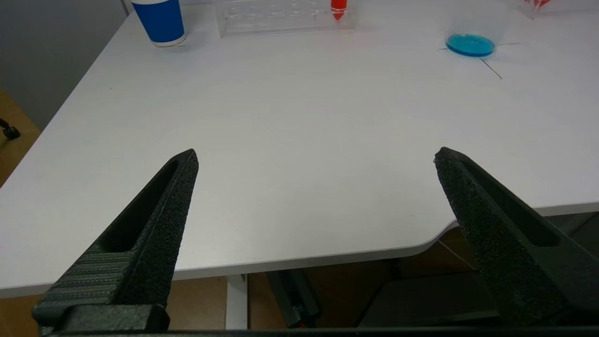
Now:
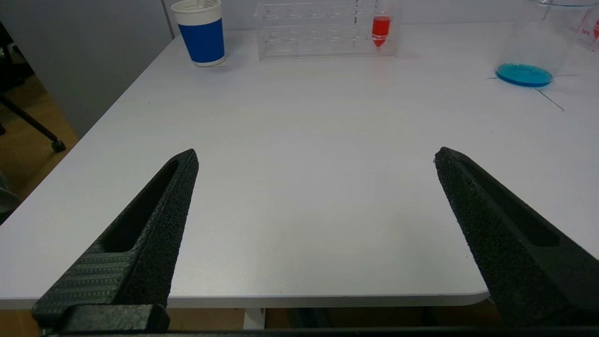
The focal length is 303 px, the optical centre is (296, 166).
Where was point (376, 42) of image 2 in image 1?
[335, 15]
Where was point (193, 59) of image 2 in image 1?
[152, 39]
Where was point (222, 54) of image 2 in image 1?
[182, 32]
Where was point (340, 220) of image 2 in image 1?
[305, 192]
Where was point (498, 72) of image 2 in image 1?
[448, 43]
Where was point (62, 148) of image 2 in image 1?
[17, 134]
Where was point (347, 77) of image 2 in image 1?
[308, 53]
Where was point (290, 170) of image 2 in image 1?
[257, 149]
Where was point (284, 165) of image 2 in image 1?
[252, 145]
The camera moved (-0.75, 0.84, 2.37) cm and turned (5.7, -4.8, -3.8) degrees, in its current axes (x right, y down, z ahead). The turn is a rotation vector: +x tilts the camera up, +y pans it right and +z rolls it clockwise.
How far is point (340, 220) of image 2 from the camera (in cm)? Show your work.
Match in image 1: (305, 192)
Lens distortion: small
Corrected for the turn = (305, 192) rotated by (-5.7, 4.8, 3.8) degrees = (328, 224)
Parallax in x = 328 - 340 = -12 px
Pixels from centre = 328 - 296 = 32 px
Depth = (focal length * move right - pixels from centre * move ahead) / parallax = (303 * (-0.75) - 32 * 2.37) / (-12) = (-227.25 - 75.84) / (-12) = -303.09 / (-12) = 25.3 cm
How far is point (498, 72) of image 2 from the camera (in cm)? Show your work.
Match in image 1: (448, 43)
Lens distortion: small
Corrected for the turn = (448, 43) rotated by (-5.7, 4.8, 3.8) degrees = (482, 83)
Parallax in x = 482 - 498 = -16 px
Pixels from centre = 482 - 296 = 186 px
Depth = (focal length * move right - pixels from centre * move ahead) / parallax = (303 * (-0.75) - 186 * 2.37) / (-16) = (-227.25 - 440.82) / (-16) = -668.07 / (-16) = 41.8 cm
